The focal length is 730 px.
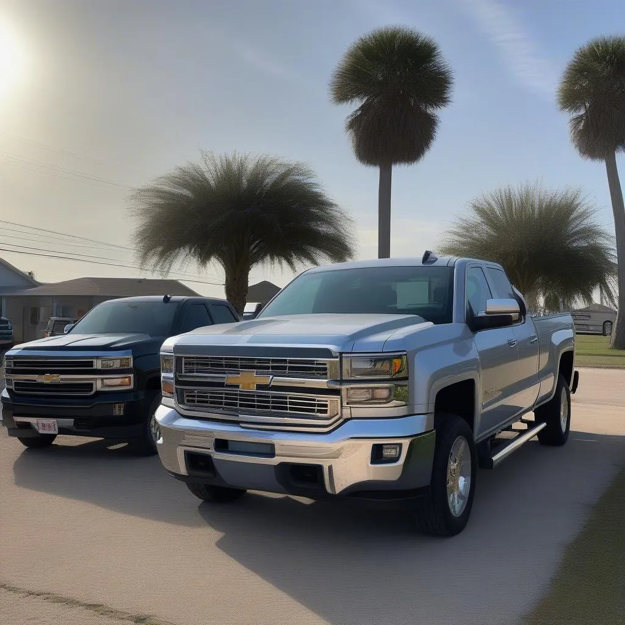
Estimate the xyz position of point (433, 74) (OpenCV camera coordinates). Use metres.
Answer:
(4.86, -9.57, 29.47)

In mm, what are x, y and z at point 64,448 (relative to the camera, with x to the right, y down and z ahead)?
(-2942, 1610, 8703)

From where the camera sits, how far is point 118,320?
30.9 ft

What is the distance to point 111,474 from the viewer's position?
729 centimetres

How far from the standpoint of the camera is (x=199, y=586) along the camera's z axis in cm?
434

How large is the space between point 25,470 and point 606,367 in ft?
66.3

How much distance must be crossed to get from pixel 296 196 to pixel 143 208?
595cm

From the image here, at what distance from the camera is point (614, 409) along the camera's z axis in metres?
12.5

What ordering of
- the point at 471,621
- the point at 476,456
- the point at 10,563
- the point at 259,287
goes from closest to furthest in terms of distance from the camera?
the point at 471,621
the point at 10,563
the point at 476,456
the point at 259,287

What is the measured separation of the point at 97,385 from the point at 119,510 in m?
2.14

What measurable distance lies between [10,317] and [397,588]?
43.3 metres

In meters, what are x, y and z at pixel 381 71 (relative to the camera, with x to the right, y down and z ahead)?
(2.75, -9.66, 29.45)

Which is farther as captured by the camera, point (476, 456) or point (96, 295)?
point (96, 295)

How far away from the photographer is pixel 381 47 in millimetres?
29594

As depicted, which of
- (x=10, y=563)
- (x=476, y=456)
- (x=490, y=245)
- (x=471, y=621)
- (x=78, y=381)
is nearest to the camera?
(x=471, y=621)

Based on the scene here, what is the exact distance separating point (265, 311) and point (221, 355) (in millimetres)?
1534

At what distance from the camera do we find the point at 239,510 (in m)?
5.97

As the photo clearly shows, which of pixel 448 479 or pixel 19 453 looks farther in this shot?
pixel 19 453

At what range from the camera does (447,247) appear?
41.2 meters

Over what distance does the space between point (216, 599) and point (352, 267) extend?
3395 mm

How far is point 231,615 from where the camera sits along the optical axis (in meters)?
3.94

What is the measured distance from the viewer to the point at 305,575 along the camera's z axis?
4.53 m

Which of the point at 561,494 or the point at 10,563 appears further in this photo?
the point at 561,494
